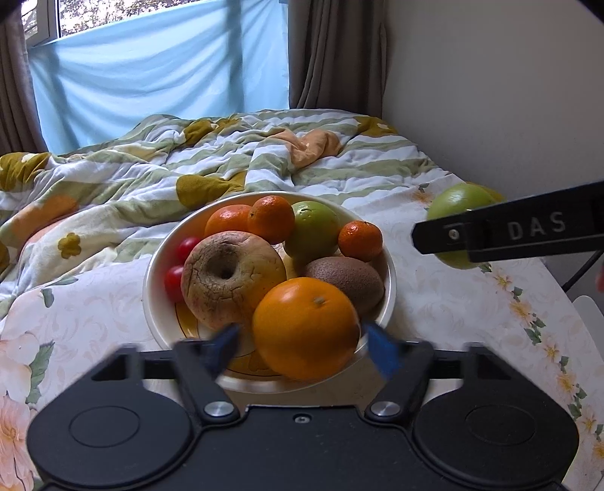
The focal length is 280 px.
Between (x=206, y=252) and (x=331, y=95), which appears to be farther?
(x=331, y=95)

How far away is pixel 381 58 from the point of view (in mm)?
981

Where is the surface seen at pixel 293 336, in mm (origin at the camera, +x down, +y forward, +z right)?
(35, 131, -4)

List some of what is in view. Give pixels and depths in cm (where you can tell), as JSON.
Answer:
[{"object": "brown cracked apple", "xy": [227, 276], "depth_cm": 16.6}, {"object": "white bowl", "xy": [391, 278], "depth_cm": 20.2}, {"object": "green apple", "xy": [313, 230], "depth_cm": 21.3}, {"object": "kiwi", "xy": [345, 281]}]

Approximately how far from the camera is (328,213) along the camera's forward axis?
22.5 centimetres

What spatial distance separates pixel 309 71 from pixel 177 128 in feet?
2.08

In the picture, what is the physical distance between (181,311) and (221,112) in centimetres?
129.8

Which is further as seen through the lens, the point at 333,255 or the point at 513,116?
the point at 513,116

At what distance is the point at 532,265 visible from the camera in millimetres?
250

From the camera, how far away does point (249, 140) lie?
0.81 metres

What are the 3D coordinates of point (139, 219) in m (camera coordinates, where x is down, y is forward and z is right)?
(-0.099, 0.555, -0.365)

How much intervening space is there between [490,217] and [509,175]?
2.710 feet

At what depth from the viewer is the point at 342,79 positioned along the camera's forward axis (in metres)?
1.11

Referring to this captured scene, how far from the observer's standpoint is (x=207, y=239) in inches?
6.94

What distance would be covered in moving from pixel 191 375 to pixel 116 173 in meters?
0.81

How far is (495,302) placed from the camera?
0.743 feet

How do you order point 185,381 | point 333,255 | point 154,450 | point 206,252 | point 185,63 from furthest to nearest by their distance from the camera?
point 185,63, point 333,255, point 206,252, point 185,381, point 154,450

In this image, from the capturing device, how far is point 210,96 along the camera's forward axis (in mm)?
1122
